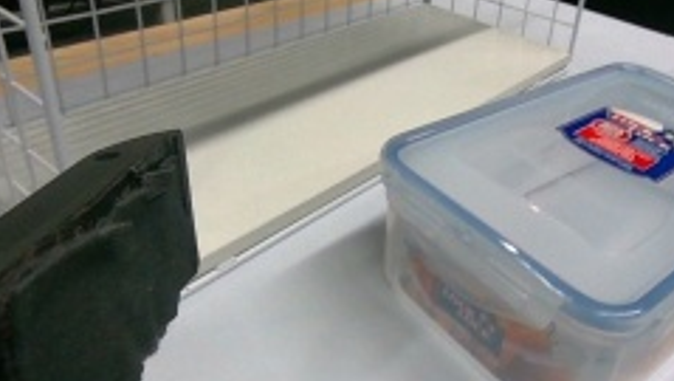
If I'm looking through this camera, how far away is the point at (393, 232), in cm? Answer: Somewhere near 26.0 centimeters.
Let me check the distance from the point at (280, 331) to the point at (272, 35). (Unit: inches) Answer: About 11.8 inches.
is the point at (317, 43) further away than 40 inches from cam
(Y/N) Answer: N.
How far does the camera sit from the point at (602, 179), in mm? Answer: I'd say 234 millimeters.
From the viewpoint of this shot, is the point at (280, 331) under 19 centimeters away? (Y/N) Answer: N.
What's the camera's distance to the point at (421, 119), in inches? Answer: Looks like 14.9 inches.
